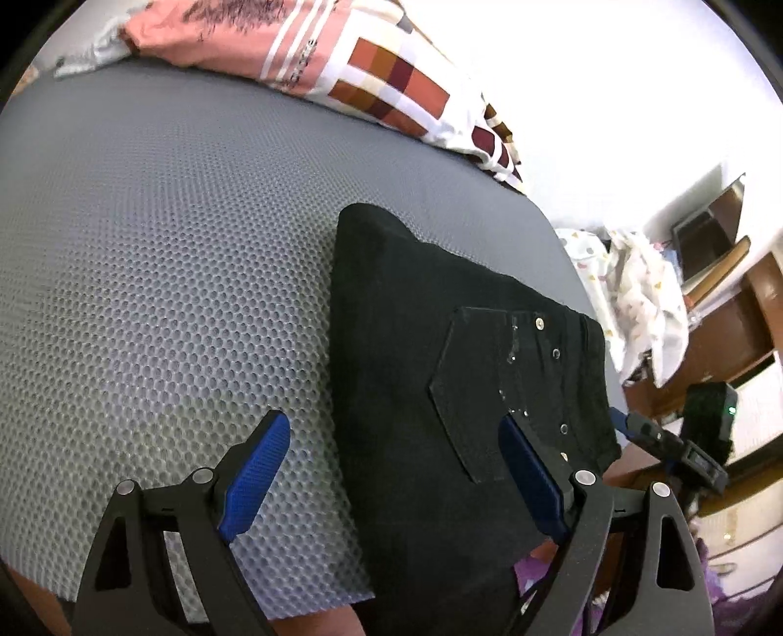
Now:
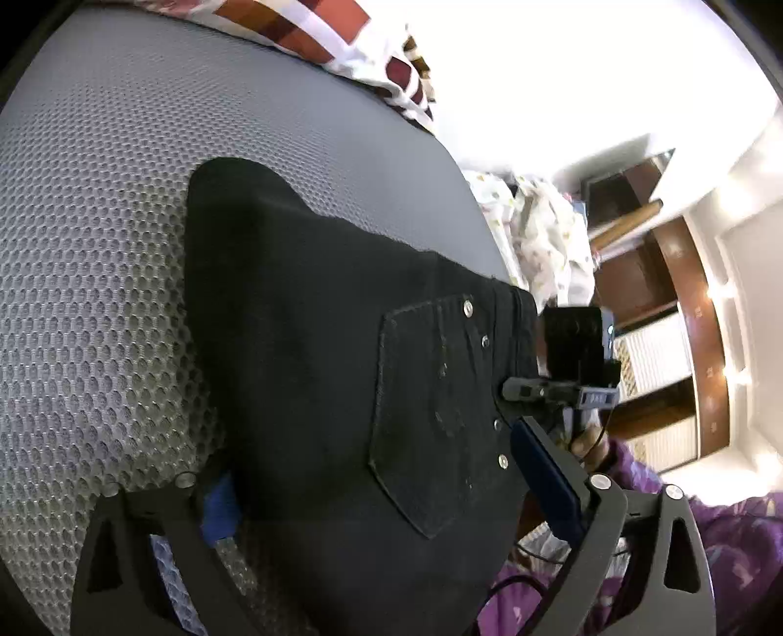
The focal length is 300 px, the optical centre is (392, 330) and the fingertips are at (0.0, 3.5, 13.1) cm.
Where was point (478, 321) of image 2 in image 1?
[549, 335]
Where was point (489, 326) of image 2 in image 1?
[560, 341]
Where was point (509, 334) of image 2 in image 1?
[578, 351]
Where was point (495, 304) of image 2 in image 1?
[565, 324]
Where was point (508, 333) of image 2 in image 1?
[578, 350]
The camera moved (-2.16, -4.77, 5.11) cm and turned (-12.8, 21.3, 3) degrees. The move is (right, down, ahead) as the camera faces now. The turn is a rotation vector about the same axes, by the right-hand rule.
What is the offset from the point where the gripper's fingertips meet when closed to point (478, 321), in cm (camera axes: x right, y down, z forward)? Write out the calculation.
Match in image 1: (549, 335)
Lens distortion: too large to triangulate
Estimated depth ≈ 20.4 cm
Right of the camera ≈ 6.0 cm
Down from the camera ≈ -0.6 cm
Offset = (right, down, depth) - fingertips = (6.0, -0.6, 20.4) - (0.0, 3.5, 13.1) = (6.0, -4.1, 7.3) cm
Would the fingertips close on that exact spot? no
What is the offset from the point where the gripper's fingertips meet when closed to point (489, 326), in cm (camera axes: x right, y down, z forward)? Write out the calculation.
Match in image 1: (560, 341)
Lens distortion: too large to triangulate
Estimated depth ≈ 21.5 cm
Right of the camera ≈ 7.2 cm
Down from the camera ≈ -0.3 cm
Offset = (right, down, depth) - fingertips = (7.2, -0.3, 21.5) - (0.0, 3.5, 13.1) = (7.2, -3.8, 8.4) cm
Would the fingertips close on that exact spot? no
